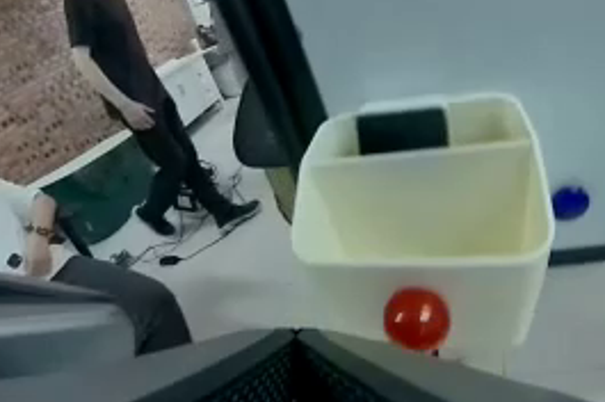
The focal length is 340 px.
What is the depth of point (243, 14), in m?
0.184
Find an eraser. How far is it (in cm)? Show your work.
Pixel: (400, 129)
Opposite edges: (359, 134), (446, 126)
Span in pixels = sqrt((446 - 359)^2 + (134 - 126)^2) = 87 px
True span: about 5.0 cm
Distance = focal length * true span / span in pixels = 340 * 5.0 / 87 = 19.5 cm
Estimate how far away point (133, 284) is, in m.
0.876
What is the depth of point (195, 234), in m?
1.938
